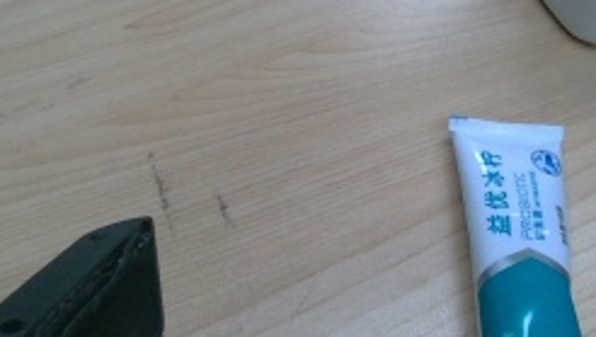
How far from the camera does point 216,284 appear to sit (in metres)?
0.19

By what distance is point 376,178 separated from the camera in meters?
0.21

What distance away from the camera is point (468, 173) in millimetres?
194

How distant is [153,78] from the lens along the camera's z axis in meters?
0.25

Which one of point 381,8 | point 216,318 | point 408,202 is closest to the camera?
point 216,318

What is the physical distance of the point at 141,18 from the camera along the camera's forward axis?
27.3 cm

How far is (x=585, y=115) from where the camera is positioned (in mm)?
221

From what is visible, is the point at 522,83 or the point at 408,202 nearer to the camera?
the point at 408,202

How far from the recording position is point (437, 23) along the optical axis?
0.845ft

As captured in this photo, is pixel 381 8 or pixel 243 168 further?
pixel 381 8

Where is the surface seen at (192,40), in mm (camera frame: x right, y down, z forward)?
(-50, -61, 262)

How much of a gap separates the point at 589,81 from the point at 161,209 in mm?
193

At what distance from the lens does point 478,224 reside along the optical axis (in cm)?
17.9

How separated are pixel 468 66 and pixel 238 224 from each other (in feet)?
0.42

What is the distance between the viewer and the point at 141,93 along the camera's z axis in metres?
0.24

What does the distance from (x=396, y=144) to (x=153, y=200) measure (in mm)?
101

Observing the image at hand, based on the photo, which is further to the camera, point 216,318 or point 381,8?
point 381,8

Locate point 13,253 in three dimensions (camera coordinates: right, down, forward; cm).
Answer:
(-10.8, 3.3, 20.4)

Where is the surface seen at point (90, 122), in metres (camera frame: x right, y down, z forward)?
(-0.090, -0.020, 0.237)

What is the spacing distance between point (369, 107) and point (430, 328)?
10.0cm

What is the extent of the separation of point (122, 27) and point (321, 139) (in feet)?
0.40

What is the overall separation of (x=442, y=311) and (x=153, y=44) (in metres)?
0.18

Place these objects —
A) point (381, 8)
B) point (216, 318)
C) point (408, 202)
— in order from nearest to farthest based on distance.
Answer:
point (216, 318), point (408, 202), point (381, 8)
